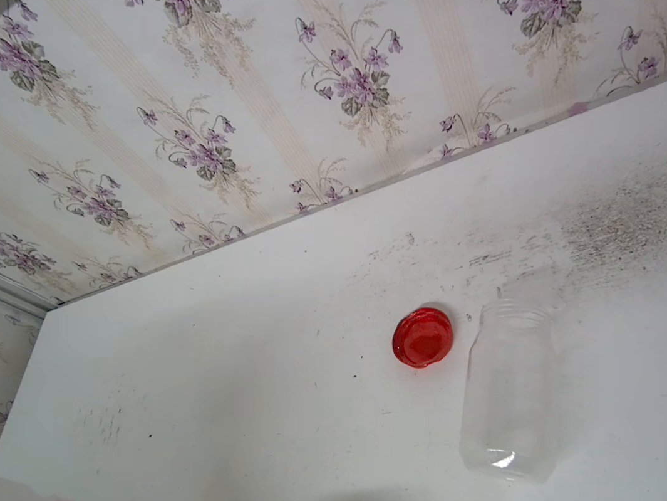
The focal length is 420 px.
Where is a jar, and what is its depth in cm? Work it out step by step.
Location: (509, 448)
Edges: (504, 478), (523, 302)
Size in the image = sqrt((523 - 504)^2 + (478 - 302)^2) = 177 px
Actual size: about 15.3 cm
Depth = focal length * actual size / size in the image = 420 * 15.3 / 177 = 36.3 cm
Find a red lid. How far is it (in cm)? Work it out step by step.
Location: (421, 341)
Edges: (393, 350), (451, 324)
Size in the image = sqrt((451 - 393)^2 + (350 - 324)^2) = 64 px
Actual size: about 6.5 cm
Depth = focal length * actual size / size in the image = 420 * 6.5 / 64 = 42.7 cm
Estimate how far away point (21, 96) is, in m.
0.509
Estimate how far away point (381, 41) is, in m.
0.466
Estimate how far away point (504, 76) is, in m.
0.498
